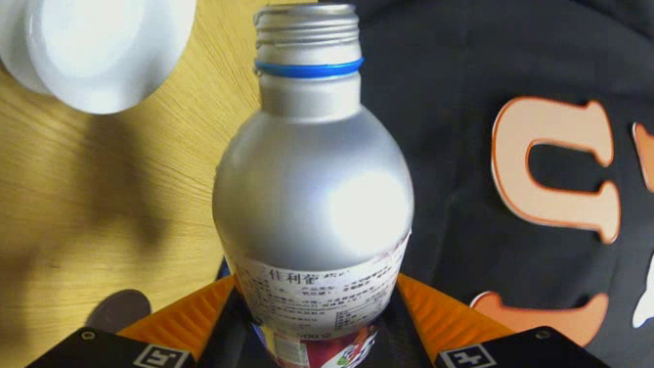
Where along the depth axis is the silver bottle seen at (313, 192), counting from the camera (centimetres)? 7.4 centimeters
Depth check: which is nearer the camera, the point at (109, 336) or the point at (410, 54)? The point at (109, 336)
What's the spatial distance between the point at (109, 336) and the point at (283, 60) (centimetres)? 10.9 centimeters
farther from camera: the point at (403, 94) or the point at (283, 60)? The point at (403, 94)
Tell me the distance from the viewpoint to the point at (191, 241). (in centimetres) 28.1 centimeters
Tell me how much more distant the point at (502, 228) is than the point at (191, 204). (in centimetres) 13.7 centimeters
